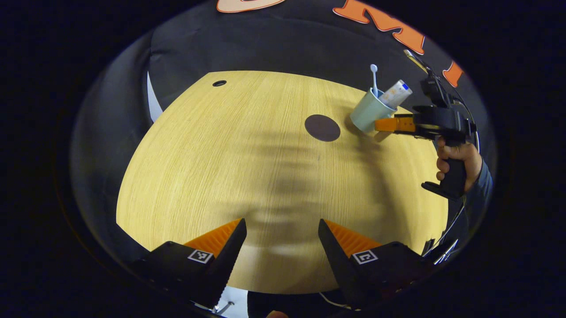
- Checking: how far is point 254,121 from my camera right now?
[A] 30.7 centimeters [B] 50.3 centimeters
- [A] 30.7 centimeters
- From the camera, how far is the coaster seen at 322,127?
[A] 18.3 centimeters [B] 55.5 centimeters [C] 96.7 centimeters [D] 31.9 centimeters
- [D] 31.9 centimeters
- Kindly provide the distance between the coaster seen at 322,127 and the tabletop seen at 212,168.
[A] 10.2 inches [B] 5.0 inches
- [A] 10.2 inches
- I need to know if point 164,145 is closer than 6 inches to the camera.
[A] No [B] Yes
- [A] No
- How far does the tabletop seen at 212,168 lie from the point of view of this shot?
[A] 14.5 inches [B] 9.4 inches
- [B] 9.4 inches
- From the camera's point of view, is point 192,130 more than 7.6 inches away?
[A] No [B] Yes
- [B] Yes
